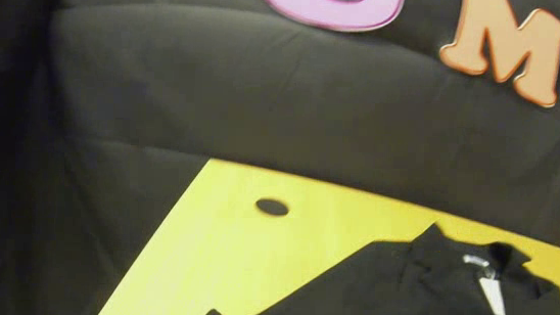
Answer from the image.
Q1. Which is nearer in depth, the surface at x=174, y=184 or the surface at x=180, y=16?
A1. the surface at x=180, y=16

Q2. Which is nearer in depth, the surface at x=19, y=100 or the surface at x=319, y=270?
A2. the surface at x=319, y=270

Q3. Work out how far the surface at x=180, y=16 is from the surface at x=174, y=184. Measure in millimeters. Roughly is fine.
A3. 404mm

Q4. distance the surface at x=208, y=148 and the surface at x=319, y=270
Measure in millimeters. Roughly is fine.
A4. 385mm

